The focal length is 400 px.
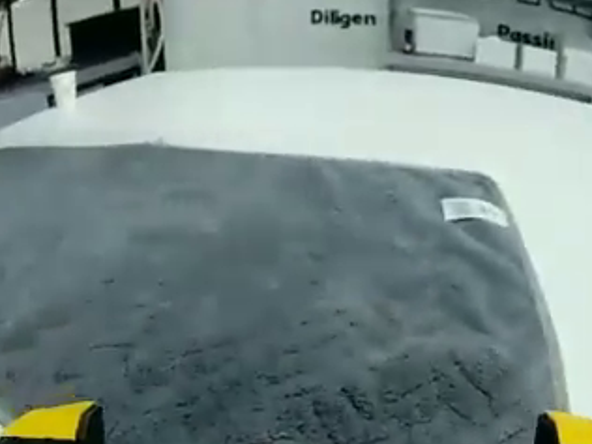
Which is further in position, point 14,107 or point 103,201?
point 14,107

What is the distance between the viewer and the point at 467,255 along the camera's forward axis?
234 millimetres

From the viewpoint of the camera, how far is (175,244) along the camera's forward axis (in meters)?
0.26

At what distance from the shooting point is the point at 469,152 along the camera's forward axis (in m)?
0.43

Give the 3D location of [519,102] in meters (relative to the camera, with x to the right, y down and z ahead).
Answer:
(0.496, -0.272, 0.755)

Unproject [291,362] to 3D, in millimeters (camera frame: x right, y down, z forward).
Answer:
(-2, 63, 169)

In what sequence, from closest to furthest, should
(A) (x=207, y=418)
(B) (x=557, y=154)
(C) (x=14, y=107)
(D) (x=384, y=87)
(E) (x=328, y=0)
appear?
1. (A) (x=207, y=418)
2. (B) (x=557, y=154)
3. (D) (x=384, y=87)
4. (C) (x=14, y=107)
5. (E) (x=328, y=0)

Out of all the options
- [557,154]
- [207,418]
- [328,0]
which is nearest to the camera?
[207,418]

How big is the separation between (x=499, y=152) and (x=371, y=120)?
185mm

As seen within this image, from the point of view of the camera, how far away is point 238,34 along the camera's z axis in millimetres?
2707

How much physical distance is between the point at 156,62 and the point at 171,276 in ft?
9.72

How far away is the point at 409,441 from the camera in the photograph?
0.13 meters

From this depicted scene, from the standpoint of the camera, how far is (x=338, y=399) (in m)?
0.15

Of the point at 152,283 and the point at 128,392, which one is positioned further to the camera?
the point at 152,283

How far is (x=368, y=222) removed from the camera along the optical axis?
0.28m

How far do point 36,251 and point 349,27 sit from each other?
2714 mm

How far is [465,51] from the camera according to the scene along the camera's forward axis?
2.04 m

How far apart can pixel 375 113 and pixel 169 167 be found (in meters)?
0.33

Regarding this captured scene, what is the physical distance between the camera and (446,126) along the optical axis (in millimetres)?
524

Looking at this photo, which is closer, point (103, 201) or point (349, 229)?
point (349, 229)

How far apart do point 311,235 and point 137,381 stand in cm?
14.8

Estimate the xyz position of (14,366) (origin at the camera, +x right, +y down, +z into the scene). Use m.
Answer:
(-0.148, 0.073, 0.158)

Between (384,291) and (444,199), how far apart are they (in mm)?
129
